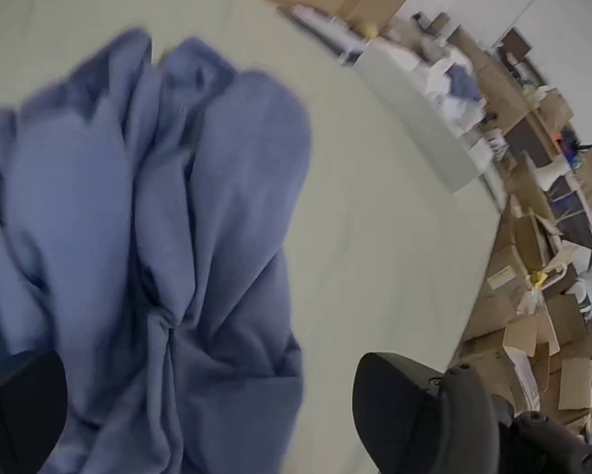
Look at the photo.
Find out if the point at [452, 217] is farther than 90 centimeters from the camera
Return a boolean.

False

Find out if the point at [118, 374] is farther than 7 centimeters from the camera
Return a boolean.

True

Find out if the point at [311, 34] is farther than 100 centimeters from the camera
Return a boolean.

False

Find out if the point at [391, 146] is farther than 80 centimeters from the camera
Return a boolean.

False

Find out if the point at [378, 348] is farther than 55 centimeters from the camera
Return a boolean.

False

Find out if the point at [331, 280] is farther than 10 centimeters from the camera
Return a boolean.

True

